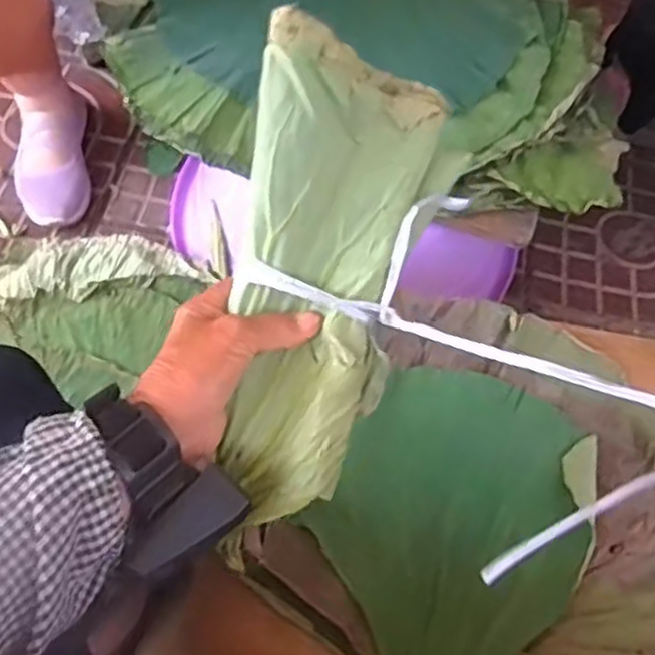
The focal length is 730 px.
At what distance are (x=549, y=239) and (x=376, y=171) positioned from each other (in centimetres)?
68.3

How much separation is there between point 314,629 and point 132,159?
0.792 meters

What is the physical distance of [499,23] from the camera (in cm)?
84.2

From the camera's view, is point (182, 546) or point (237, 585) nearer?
point (182, 546)

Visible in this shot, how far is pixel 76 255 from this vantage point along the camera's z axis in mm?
955

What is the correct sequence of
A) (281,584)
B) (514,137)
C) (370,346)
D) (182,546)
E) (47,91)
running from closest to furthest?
1. (182,546)
2. (370,346)
3. (281,584)
4. (514,137)
5. (47,91)

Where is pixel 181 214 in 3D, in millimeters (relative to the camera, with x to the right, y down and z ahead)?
(-211, -163, 1045)

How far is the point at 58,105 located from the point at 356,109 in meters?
0.668

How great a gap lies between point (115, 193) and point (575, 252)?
0.681 meters

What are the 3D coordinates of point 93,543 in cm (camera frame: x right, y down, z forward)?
(-11.5, 10.5, 35.5)

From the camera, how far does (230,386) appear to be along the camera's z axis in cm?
42.5

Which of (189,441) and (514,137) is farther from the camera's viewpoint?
(514,137)

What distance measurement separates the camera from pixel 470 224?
0.792 metres

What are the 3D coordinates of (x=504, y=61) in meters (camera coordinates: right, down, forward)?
(0.200, -0.302, 0.829)

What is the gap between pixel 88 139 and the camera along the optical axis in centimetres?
108.3

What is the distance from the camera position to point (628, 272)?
3.531ft

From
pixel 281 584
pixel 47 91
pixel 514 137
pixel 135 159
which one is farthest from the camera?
pixel 135 159

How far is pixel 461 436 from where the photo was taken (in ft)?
2.001

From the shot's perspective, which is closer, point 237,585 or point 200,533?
point 200,533

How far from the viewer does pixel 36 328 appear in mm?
872

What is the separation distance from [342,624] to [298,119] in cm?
34.8

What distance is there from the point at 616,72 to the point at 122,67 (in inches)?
25.01

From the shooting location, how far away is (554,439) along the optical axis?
60.9 cm
